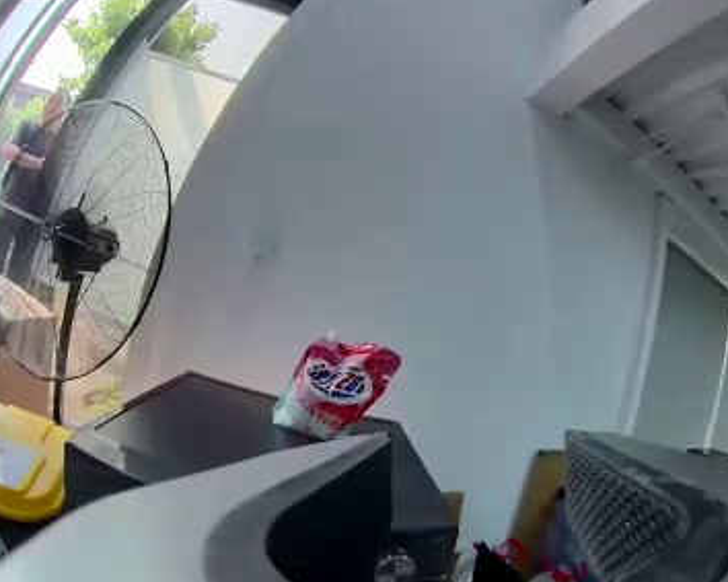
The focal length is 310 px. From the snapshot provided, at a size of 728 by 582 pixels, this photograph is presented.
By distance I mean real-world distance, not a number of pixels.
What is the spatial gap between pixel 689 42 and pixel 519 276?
4.592ft

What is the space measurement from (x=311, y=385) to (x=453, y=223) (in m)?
0.845

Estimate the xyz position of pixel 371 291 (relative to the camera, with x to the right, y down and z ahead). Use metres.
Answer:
(0.025, 0.000, 1.172)

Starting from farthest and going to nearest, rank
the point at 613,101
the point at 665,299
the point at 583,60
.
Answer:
the point at 665,299 > the point at 613,101 > the point at 583,60

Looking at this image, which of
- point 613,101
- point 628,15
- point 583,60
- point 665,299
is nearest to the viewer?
point 628,15

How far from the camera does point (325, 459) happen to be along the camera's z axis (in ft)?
0.261

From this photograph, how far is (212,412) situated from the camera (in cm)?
66.0

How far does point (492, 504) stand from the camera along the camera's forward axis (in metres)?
1.183

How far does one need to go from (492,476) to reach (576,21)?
7.414 feet

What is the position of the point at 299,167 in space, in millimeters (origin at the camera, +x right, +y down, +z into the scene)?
(-255, -449, 1160)

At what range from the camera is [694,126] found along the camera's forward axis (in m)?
0.941

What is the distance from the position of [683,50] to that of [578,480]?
6.028 ft

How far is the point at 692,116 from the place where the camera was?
89.6 cm

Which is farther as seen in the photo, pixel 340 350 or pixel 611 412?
pixel 611 412

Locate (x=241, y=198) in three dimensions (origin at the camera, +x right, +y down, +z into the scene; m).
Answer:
(-0.450, -0.323, 1.143)

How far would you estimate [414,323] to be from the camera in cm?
117.9

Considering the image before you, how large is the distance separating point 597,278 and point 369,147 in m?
1.271

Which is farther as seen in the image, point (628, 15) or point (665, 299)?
point (665, 299)

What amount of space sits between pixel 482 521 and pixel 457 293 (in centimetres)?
108.2

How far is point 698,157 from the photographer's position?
3.541 feet

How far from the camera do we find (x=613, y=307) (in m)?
1.275

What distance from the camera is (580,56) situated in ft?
2.881

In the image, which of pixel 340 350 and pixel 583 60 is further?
pixel 583 60
